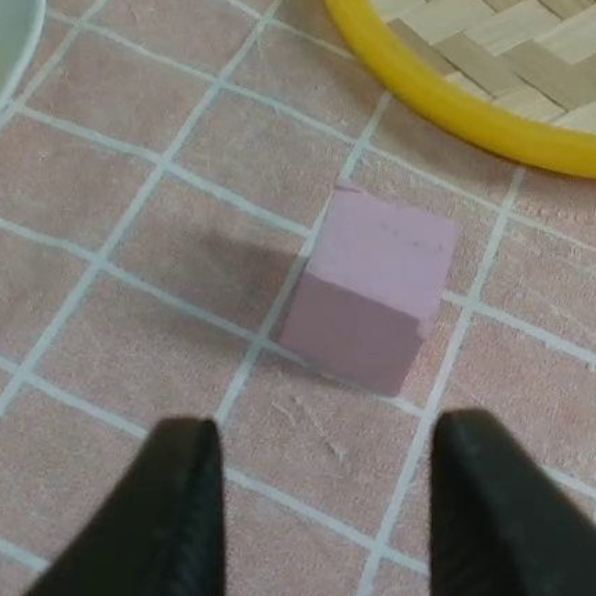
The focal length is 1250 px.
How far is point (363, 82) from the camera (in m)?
0.404
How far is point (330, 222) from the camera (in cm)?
31.7
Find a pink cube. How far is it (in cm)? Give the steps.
Pixel: (366, 297)
Opposite edges: (337, 374), (403, 206)
Span in pixels = √((403 - 337)² + (374 - 206)²) = 180 px
Real span ≈ 4.7 cm
Depth = focal length · real span / span in pixels = 1250 · 4.7 / 180 = 32.6 cm
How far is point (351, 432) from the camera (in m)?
0.318
